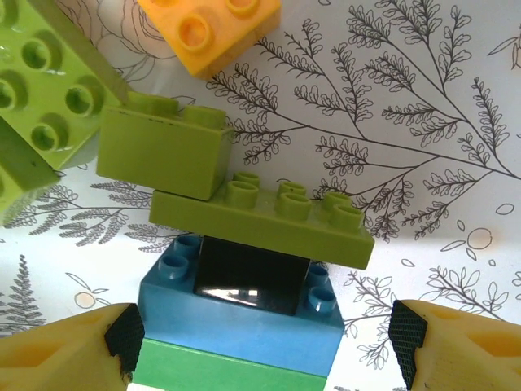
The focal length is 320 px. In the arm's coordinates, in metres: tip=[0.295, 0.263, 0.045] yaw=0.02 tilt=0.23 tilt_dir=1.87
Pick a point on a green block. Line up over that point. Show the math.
Green block: pixel (268, 221)
Going straight down, the gripper lands at: (267, 313)
Error right in the picture ≈ 0.001 m
Error up in the picture ≈ 0.029 m
Picture right, in the arm's axes = (cos(yaw), sin(yaw)) = (cos(0.02), sin(0.02)) = (1.000, 0.020)
Picture up, in the arm's axes = (-sin(yaw), cos(yaw)) = (-0.020, 1.000)
Move = error right × picture right + error up × picture up = 0.001 × (1.000, 0.020) + 0.029 × (-0.020, 1.000) = (0.000, 0.029) m
Target = tip + move = (0.295, 0.263) + (0.000, 0.029) = (0.295, 0.292) m
Distance to move = √(0.000² + 0.029²) = 0.029 m
Lined up before the move (within 0.02 m)? 0.029 ≥ 0.02, so no
